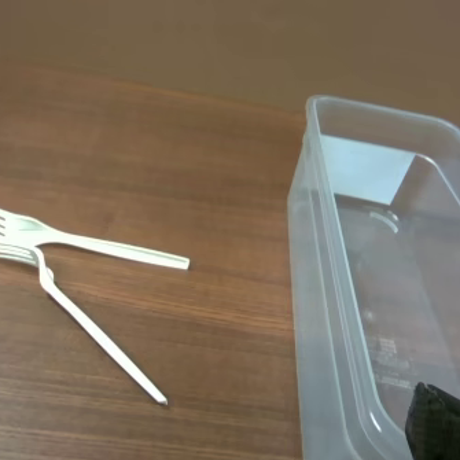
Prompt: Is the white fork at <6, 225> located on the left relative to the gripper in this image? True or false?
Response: true

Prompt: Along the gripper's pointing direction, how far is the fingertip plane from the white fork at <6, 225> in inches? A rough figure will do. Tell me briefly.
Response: The approach-axis offset between the TCP and the white fork at <6, 225> is 10 in.

